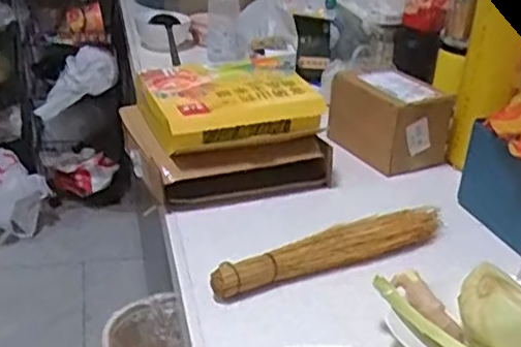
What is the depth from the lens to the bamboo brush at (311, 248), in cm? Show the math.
Opposite edges: (210, 282), (440, 218)
True size parallel to the image plane ≈ 30.1 cm
Apparent size = √((440 − 210)² + (282 − 218)²) = 239 px
Focal length ≈ 670 px
Distance = focal length × true size / apparent size = 670 × 30.1 / 239 = 84.4 cm
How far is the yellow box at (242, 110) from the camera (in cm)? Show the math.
Opposite edges: (142, 114), (318, 91)
True size parallel to the image plane ≈ 27.2 cm
Apparent size = √((318 − 142)² + (114 − 91)²) = 177 px
Distance = focal length × true size / apparent size = 670 × 27.2 / 177 = 103.0 cm
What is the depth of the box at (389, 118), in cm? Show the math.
Opposite edges: (328, 123), (451, 123)
True size parallel to the image plane ≈ 21.0 cm
Apparent size = 451 − 328 = 123 px
Distance = focal length × true size / apparent size = 670 × 21.0 / 123 = 114.4 cm
